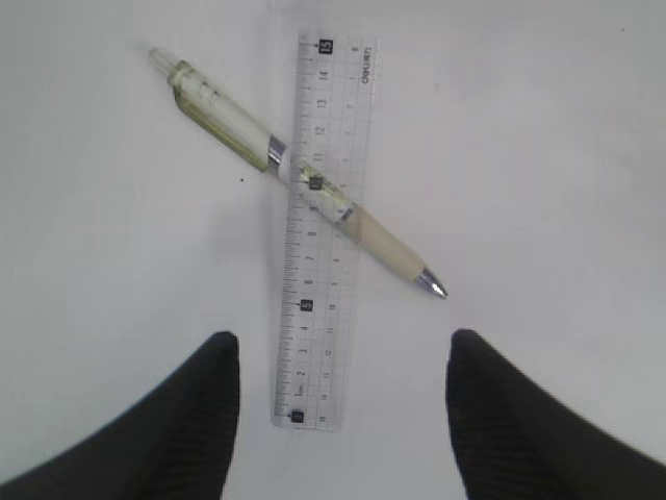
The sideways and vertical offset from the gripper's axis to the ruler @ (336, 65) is 0.2cm left and 6.2cm up.
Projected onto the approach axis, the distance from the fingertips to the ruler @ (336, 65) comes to 11.3cm.
